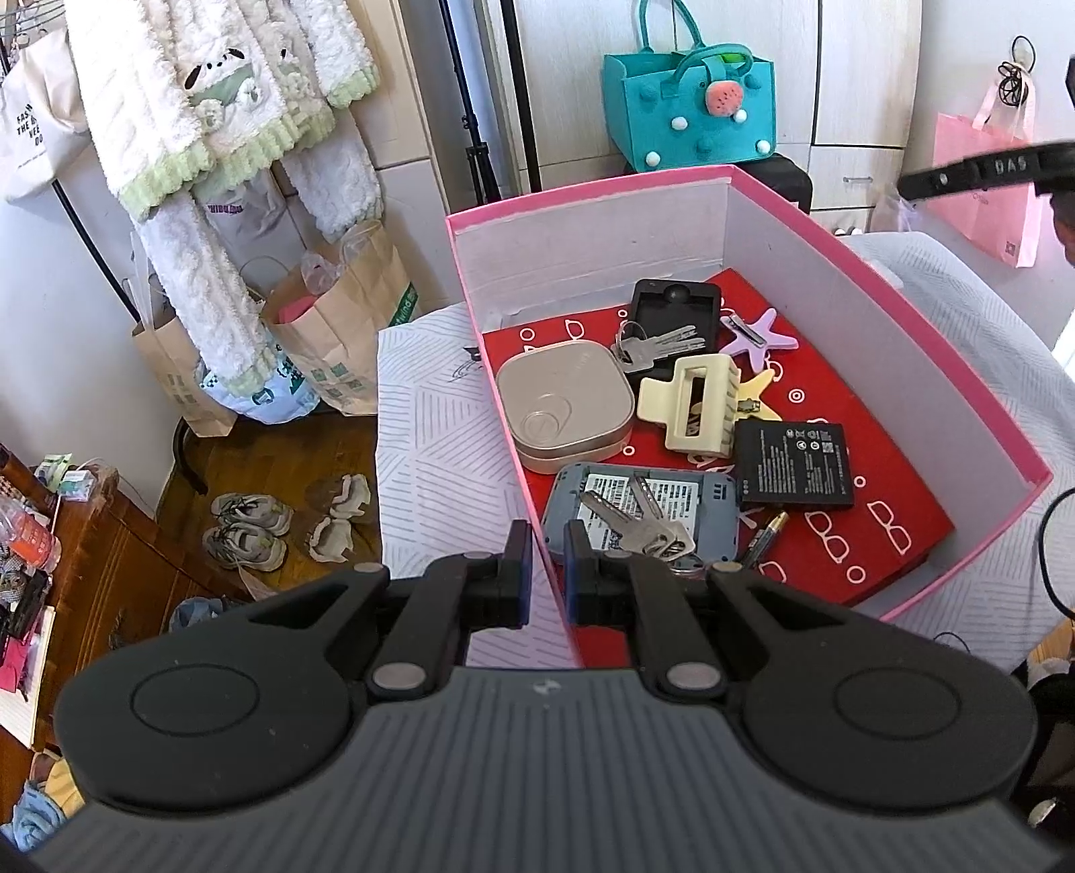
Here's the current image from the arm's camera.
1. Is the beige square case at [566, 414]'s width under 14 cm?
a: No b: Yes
b
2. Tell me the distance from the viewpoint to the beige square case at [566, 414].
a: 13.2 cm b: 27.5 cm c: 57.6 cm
b
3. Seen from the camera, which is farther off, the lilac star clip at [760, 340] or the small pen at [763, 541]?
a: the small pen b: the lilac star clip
b
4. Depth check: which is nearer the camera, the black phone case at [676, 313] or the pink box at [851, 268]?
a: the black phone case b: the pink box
b
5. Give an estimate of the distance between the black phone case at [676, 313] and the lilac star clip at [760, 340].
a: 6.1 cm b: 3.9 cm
a
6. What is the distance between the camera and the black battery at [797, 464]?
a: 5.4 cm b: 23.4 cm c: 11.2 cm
b
